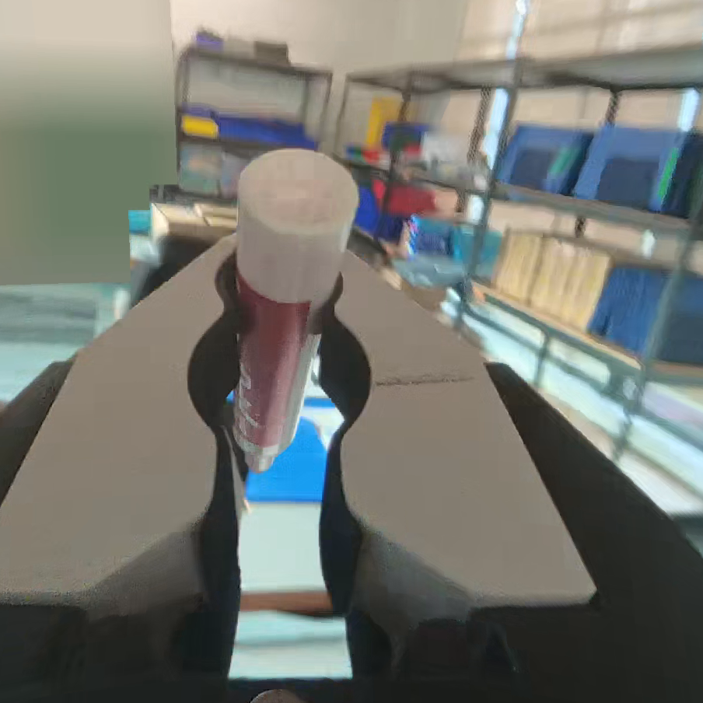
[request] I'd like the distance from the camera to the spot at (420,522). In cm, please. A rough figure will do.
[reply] About 7 centimeters.
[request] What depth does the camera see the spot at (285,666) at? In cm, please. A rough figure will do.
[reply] About 70 centimeters.
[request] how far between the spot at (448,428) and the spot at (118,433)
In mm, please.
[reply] About 44 millimeters.
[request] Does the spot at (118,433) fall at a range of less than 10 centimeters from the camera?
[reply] Yes.
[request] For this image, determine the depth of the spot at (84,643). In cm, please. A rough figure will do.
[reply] About 6 centimeters.
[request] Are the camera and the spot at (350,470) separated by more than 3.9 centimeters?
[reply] Yes.
